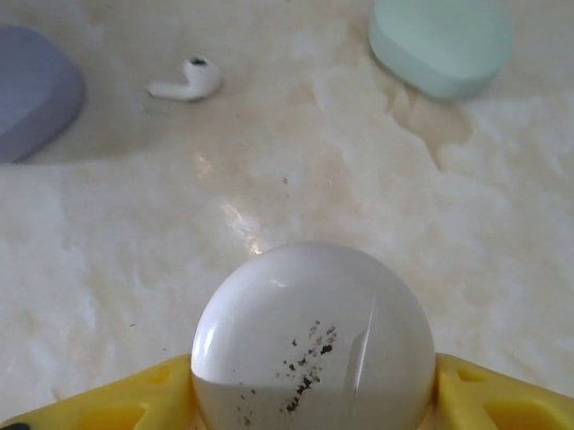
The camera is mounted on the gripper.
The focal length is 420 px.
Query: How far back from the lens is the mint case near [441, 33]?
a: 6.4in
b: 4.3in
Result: a
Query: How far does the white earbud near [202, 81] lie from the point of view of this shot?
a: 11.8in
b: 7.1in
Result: b
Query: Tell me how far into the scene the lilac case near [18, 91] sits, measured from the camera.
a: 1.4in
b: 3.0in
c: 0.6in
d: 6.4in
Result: d
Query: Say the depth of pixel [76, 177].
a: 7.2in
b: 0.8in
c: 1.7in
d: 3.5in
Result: a
